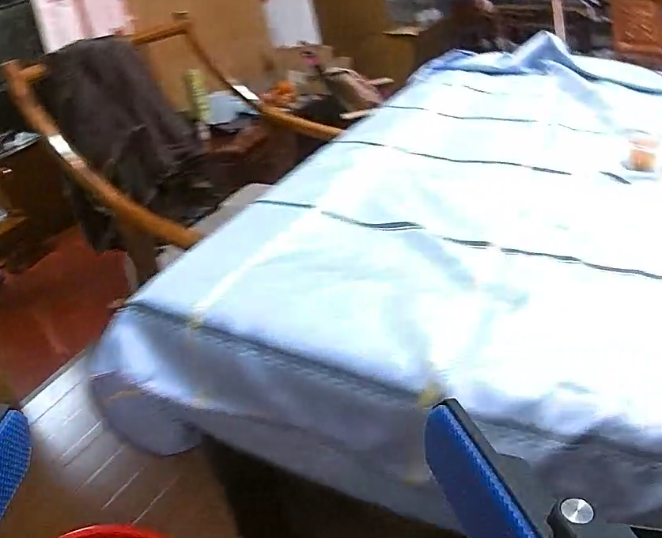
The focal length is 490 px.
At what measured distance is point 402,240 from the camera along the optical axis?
0.363m

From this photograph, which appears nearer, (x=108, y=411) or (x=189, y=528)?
(x=108, y=411)

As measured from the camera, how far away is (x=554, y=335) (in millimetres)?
247

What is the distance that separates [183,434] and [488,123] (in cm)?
51.2

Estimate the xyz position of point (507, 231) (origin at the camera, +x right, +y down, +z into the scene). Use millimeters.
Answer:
(138, -28, 361)

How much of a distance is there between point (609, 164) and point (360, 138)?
0.292 meters

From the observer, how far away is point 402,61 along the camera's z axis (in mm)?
2390

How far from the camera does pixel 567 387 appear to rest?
0.700 ft

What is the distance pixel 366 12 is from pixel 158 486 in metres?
2.400

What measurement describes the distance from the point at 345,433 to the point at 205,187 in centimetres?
91.5

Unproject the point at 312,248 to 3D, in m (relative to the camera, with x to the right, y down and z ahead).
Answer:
(-0.013, -0.016, 0.360)

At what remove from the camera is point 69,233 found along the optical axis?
9.755ft

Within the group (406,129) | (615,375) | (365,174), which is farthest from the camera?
(406,129)

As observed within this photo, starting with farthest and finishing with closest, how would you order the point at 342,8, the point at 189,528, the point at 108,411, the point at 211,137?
the point at 342,8
the point at 211,137
the point at 189,528
the point at 108,411

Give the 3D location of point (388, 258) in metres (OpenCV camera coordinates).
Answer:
(0.041, -0.007, 0.339)

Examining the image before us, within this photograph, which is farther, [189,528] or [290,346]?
[189,528]

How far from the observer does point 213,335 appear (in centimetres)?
29.3

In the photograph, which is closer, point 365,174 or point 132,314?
point 132,314

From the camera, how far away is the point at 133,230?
0.767 metres

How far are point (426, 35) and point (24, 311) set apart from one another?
8.688 ft

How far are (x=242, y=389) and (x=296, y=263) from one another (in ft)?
0.326

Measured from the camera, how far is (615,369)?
0.216m

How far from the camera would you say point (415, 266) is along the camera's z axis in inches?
12.95
